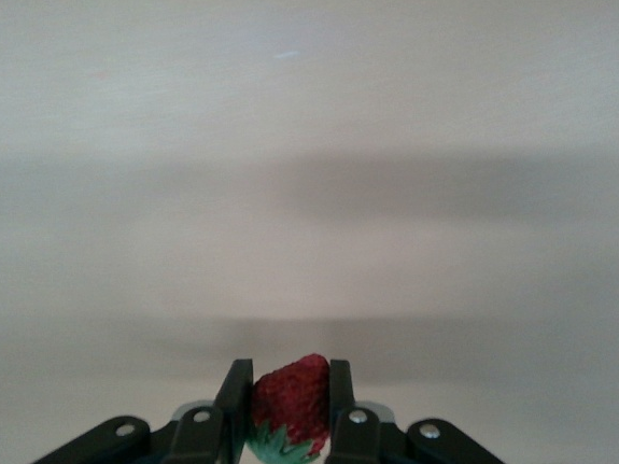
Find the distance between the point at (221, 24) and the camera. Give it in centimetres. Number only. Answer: 17.5
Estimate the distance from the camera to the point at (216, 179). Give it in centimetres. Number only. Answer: 19.1
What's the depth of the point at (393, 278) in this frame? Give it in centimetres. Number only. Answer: 19.7
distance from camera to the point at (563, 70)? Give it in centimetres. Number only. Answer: 17.0
